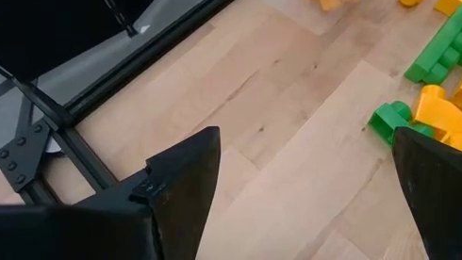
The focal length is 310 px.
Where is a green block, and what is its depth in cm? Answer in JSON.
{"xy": [437, 58], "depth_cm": 35.8}
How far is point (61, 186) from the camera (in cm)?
33.1
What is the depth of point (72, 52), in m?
1.482
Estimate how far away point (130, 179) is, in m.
0.071
